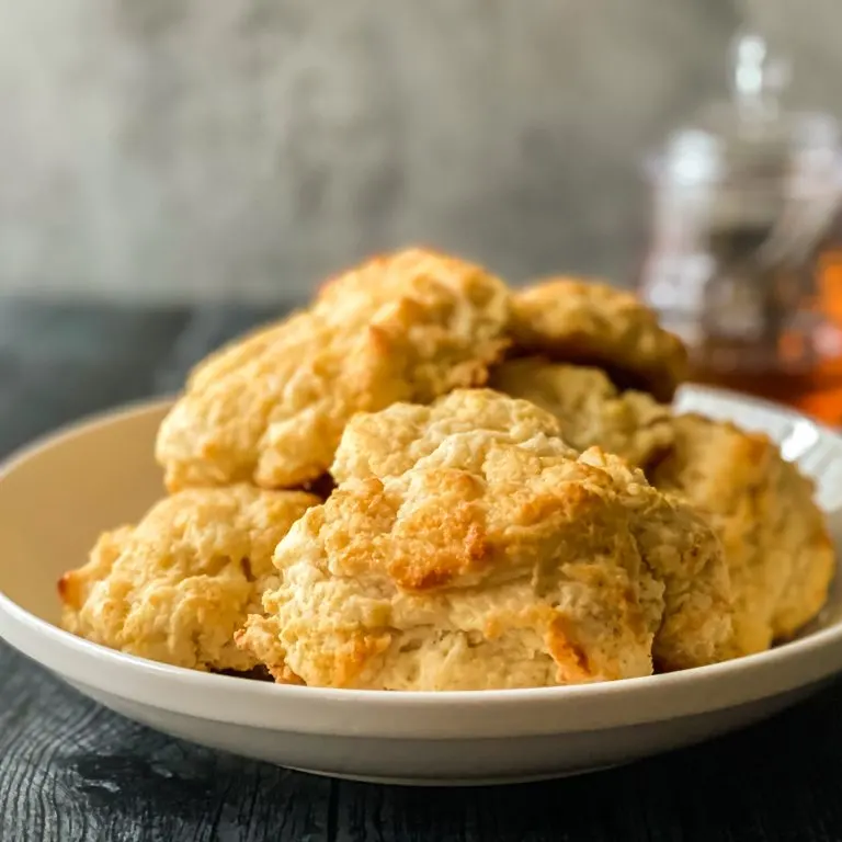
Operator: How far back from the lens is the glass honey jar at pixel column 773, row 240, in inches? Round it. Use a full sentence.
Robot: The depth of the glass honey jar at pixel column 773, row 240 is 23 inches.
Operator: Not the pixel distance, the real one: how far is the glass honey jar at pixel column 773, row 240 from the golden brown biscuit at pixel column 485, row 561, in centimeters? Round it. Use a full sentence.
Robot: The distance separating the glass honey jar at pixel column 773, row 240 and the golden brown biscuit at pixel column 485, row 561 is roughly 26 centimeters.
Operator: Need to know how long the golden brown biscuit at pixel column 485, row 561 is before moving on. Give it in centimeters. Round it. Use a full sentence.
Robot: In real life, the golden brown biscuit at pixel column 485, row 561 is about 8 centimeters long.
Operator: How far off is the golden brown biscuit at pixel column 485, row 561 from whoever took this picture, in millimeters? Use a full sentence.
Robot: Along the camera's viewing axis, the golden brown biscuit at pixel column 485, row 561 is 348 millimeters out.
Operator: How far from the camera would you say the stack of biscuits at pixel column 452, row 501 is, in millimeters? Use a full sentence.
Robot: In this image, the depth of the stack of biscuits at pixel column 452, row 501 is roughly 357 millimeters.
